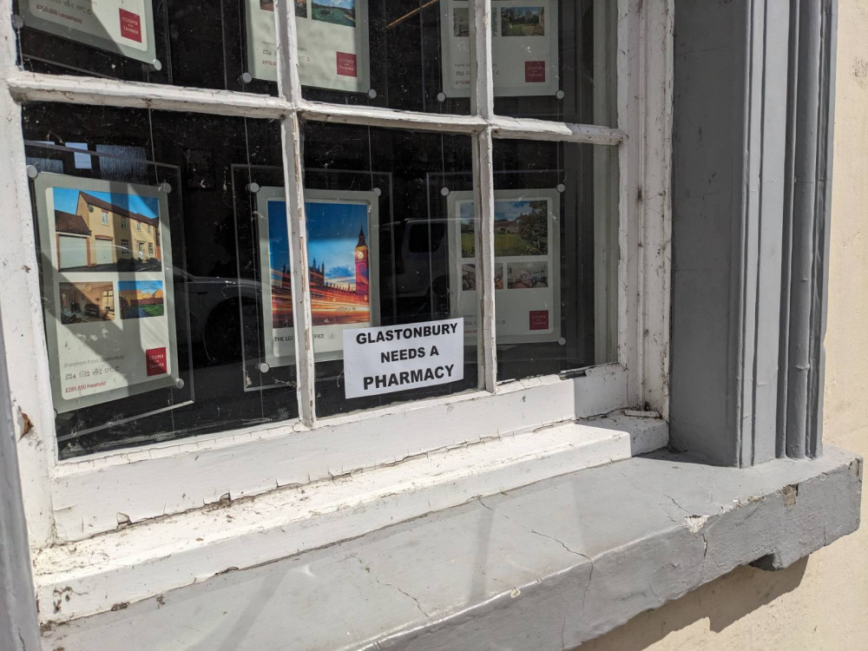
The brick house photo @ 106,231 sits 1.3 metres from the camera.
The window sill @ 316,512 sits 1.4 metres from the camera.
The glass pane @ 151,273 sits 1.3 metres from the camera.
Point 806,132 sits 1.6 metres from the camera.
Point 259,180 sits 1.4 metres from the camera.
Point 632,517 sits 1.5 metres from the camera.
In camera coordinates, point 169,401 has a depth of 1.4 metres.
